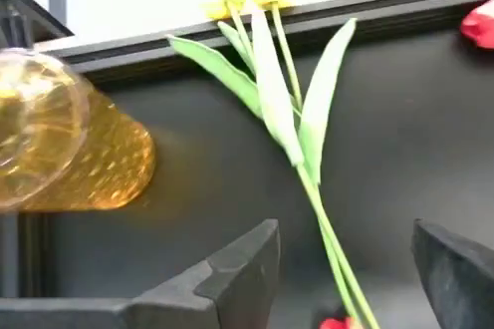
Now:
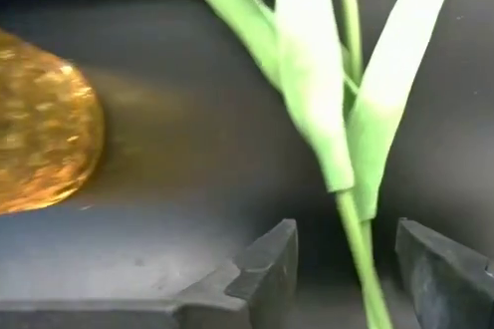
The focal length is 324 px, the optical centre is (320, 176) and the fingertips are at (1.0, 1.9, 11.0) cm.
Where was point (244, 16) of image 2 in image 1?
[239, 84]
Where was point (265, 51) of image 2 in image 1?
[251, 98]
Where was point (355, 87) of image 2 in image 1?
[299, 113]
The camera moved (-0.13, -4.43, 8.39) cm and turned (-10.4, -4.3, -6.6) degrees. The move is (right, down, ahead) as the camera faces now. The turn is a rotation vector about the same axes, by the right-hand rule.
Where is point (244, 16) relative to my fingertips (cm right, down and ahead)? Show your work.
Match in image 1: (239, 84)
Lens distortion: small
With the camera's turn undone = (239, 84) rotated by (10.4, 4.3, 6.6) degrees = (275, 10)
Disparity in x = 275 − 244 = 31 px
Pixels from centre = 275 − 320 = -45 px
Depth = (focal length × move right − pixels from centre × move ahead) / disparity = (324 × (-0.13) − (-45) × 8.39) / 31 = (-42.12 − (-377.55)) / 31 = 335.43 / 31 = 10.8 cm
Right of the camera = (x − centre x) × depth / focal length = (244 − 320) × 10.8 / 324 = -2.5 cm
Down from the camera = (y − centre y) × depth / focal length = (16 − 176) × 10.8 / 324 = -5.3 cm
From the fingertips = (right, down, depth) − fingertips = (-2.5, -5.3, 10.8) − (1.0, 1.9, 11.0) = (-3.5, -7.2, -0.2) cm
If I closed now, would that point be between the fingertips? no
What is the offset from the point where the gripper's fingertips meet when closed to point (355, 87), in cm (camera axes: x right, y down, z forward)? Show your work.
Match in image 1: (299, 113)
Lens distortion: small
With the camera's turn undone = (299, 113) rotated by (10.4, 4.3, 6.6) degrees = (334, 49)
Disparity in y = 49 − 87 = -38 px
Pixels from centre = 49 − 176 = -127 px
Depth = (focal length × move down − pixels from centre × move ahead) / disparity = (324 × (-4.43) − (-127) × 8.39) / (-38) = (-1435.32 − (-1065.53)) / (-38) = -369.79 / (-38) = 9.7 cm
Right of the camera = (x − centre x) × depth / focal length = (355 − 320) × 9.7 / 324 = 1.0 cm
Down from the camera = (y − centre y) × depth / focal length = (87 − 176) × 9.7 / 324 = -2.7 cm
From the fingertips = (right, down, depth) − fingertips = (1.0, -2.7, 9.7) − (1.0, 1.9, 11.0) = (0.0, -4.6, -1.3) cm
If I closed now, would that point be between the fingertips? no
